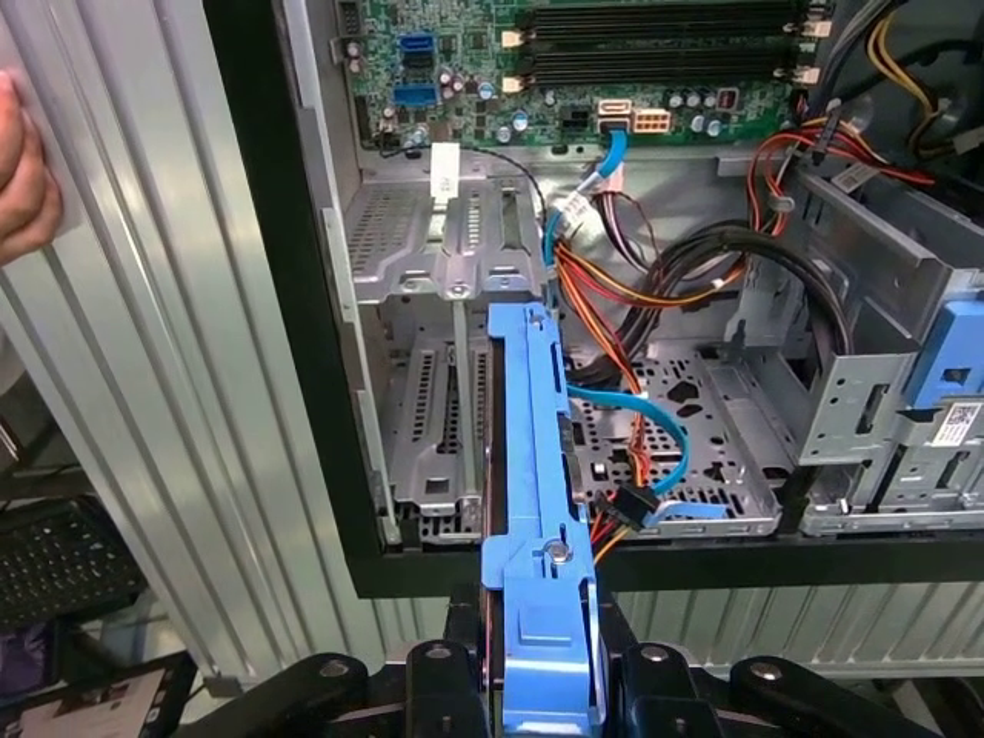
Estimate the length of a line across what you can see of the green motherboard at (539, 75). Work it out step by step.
True size ≈ 23.4 cm
Edge pixels: (348, 75), (801, 75)
Size in pixels = 801 - 348 = 453 px
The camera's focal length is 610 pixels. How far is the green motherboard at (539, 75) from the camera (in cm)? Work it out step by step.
Distance = focal length · true size / size in pixels = 610 · 23.4 / 453 = 31.5 cm
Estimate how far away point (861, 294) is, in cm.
28.5
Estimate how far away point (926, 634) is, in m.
0.647
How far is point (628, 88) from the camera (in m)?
0.323
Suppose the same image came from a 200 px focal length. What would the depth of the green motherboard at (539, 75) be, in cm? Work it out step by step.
Distance = focal length · true size / size in pixels = 200 · 23.4 / 453 = 10.3 cm
